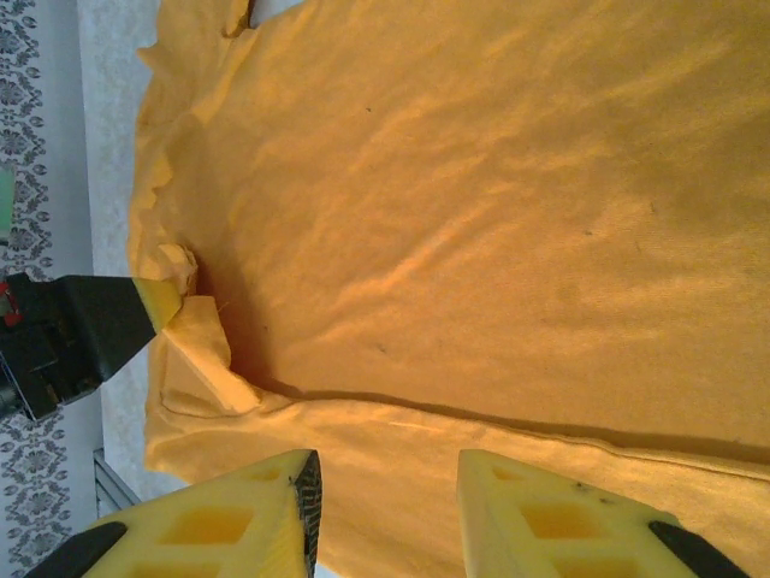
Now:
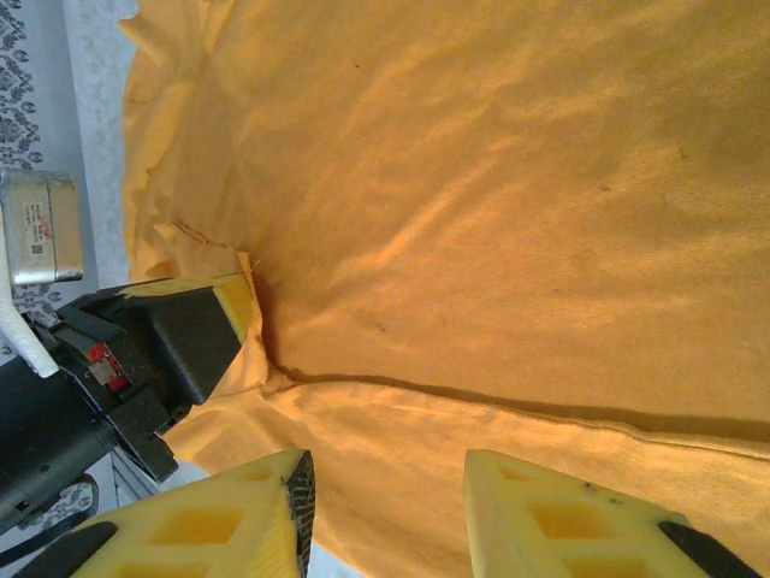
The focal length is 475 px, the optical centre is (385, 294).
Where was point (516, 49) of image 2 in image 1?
[513, 109]
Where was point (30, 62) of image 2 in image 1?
[41, 78]
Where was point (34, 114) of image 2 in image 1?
[41, 129]
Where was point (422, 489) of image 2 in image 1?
[415, 501]
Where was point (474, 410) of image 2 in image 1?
[466, 426]
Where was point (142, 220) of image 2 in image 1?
[147, 238]
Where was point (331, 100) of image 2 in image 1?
[343, 138]
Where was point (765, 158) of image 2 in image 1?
[719, 216]
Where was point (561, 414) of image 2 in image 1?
[545, 432]
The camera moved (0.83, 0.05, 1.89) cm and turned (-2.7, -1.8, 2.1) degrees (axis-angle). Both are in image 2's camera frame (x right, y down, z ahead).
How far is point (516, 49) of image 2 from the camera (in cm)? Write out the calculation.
Same point in image 1: (513, 109)
Lens distortion: small
Without the rotation = (513, 109) rotated by (2.7, 1.8, -2.1) degrees = (524, 76)
Parallax in y = 76 - 49 = 27 px
Pixels from centre = 76 - 294 = -218 px
Depth = (focal length * move down - pixels from centre * move ahead) / parallax = (475 * 0.05 - (-218) * 1.89) / 27 = (23.75 - (-412.02)) / 27 = 435.77 / 27 = 16.1 cm
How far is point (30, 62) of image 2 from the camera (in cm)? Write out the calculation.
Same point in image 1: (41, 78)
Lens distortion: small
Without the rotation = (41, 78) rotated by (2.7, 1.8, -2.1) degrees = (48, 68)
Parallax in x = 48 - 30 = 18 px
Pixels from centre = 48 - 385 = -337 px
Depth = (focal length * move right - pixels from centre * move ahead) / parallax = (475 * 0.83 - (-337) * 1.89) / 18 = (394.25 - (-636.93)) / 18 = 1031.18 / 18 = 57.3 cm
